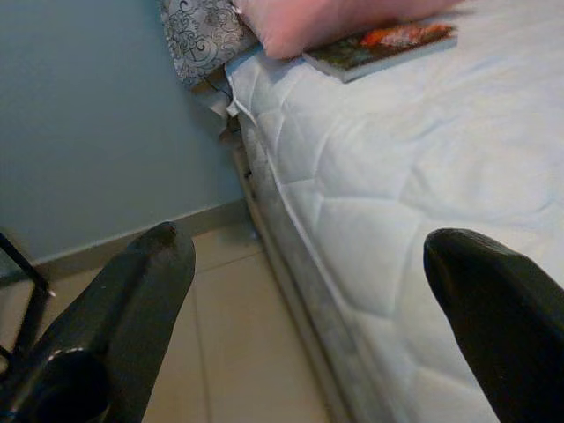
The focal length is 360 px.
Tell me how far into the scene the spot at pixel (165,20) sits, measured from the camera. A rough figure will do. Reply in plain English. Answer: Close to 29 inches.
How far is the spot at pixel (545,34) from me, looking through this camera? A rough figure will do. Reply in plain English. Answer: Maybe 19 inches.
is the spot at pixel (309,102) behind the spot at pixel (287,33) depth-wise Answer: No.
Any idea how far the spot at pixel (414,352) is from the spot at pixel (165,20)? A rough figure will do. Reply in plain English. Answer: Looks like 30 inches.
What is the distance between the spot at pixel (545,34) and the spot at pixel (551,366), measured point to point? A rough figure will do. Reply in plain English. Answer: Looks like 23 inches.
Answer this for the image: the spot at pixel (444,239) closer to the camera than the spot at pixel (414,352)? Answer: Yes.
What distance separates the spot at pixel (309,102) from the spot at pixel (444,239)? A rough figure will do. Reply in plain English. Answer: 17 inches or so.
